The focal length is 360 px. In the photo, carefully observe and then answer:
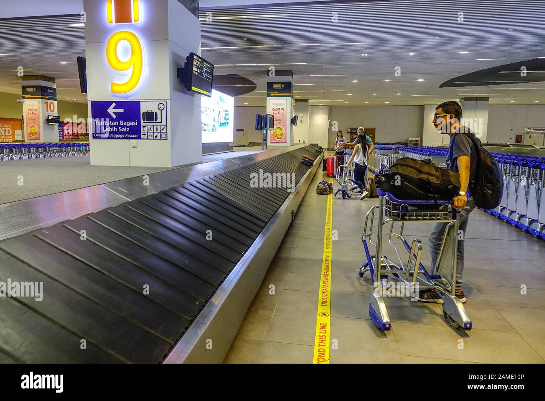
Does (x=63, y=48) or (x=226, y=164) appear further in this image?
(x=63, y=48)

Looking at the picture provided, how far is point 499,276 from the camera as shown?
429cm

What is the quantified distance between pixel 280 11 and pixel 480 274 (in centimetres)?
831

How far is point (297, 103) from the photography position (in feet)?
108

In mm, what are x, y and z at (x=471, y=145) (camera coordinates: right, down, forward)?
(1859, -510, 3371)

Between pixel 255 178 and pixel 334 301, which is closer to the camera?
pixel 334 301

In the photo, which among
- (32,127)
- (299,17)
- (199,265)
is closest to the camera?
(199,265)

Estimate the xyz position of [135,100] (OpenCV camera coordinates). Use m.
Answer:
(-2.48, -1.82, 6.54)

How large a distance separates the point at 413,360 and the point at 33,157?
18522 millimetres

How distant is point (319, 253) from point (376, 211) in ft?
14.5

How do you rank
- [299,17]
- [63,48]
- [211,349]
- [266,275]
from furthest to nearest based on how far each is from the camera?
[63,48] → [299,17] → [266,275] → [211,349]

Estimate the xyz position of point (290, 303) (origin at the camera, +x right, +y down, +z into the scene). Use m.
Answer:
(0.18, 1.00, 3.53)

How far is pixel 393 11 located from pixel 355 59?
240 inches

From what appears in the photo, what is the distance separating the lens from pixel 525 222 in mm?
6492

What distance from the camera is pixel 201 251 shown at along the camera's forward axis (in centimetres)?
314

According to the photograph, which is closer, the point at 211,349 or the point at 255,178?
the point at 211,349

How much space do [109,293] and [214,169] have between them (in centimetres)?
436

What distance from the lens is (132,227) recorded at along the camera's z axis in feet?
9.32

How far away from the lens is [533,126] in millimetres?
35688

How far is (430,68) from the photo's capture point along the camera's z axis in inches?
695

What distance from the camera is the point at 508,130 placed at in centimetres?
3706

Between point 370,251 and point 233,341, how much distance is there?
298 centimetres

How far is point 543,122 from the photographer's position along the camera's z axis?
36.2 meters
